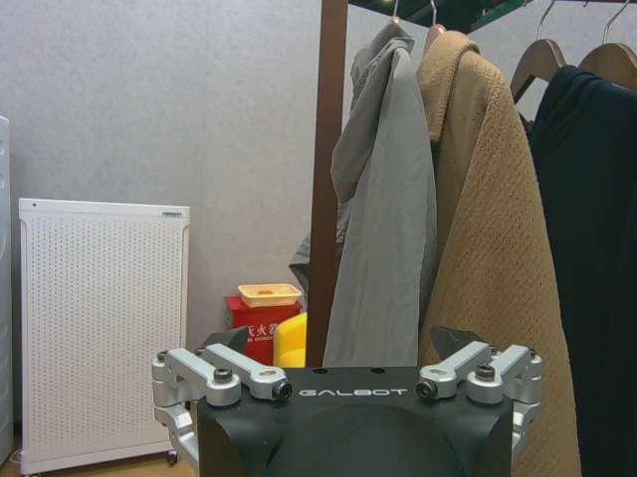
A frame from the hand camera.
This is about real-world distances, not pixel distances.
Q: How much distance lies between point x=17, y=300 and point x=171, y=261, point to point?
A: About 2.2 ft apart.
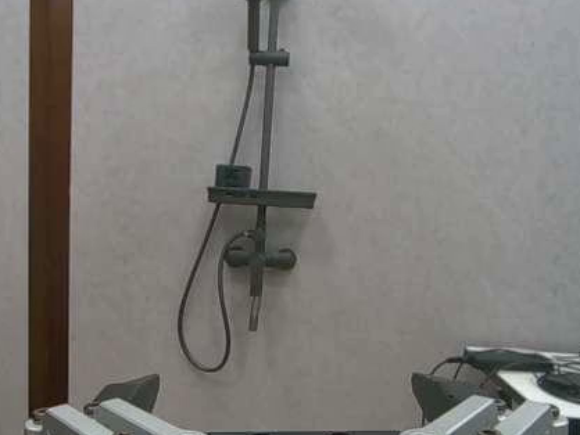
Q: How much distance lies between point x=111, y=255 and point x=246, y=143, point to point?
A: About 1.6 ft apart.
